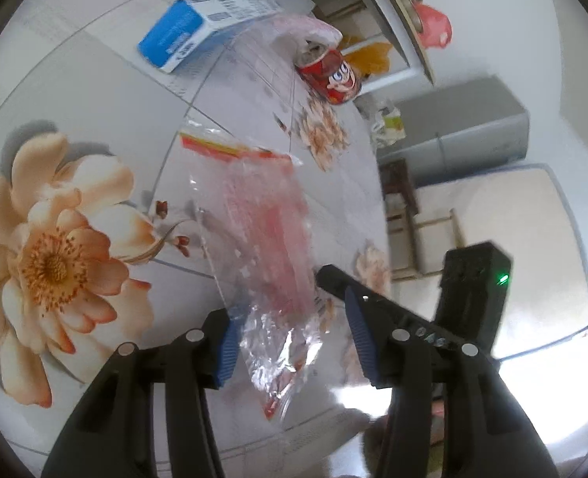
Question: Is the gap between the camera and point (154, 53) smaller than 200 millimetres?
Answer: Yes.

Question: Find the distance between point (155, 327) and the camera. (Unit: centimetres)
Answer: 8.7 centimetres.

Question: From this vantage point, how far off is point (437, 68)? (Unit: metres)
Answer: 1.412 metres.

